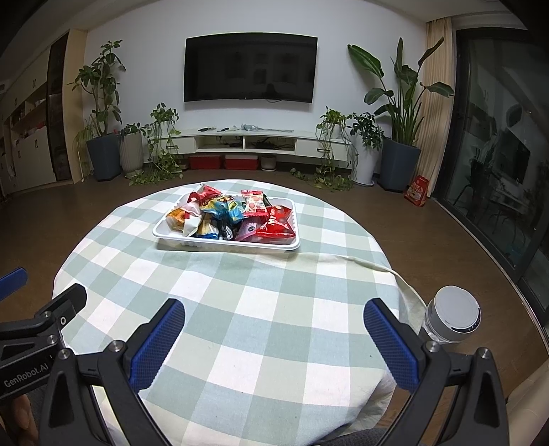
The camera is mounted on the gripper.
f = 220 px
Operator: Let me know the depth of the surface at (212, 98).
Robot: Estimated at 187 cm.
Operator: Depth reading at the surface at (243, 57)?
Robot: Approximately 166 cm.
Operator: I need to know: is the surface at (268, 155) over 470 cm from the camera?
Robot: no
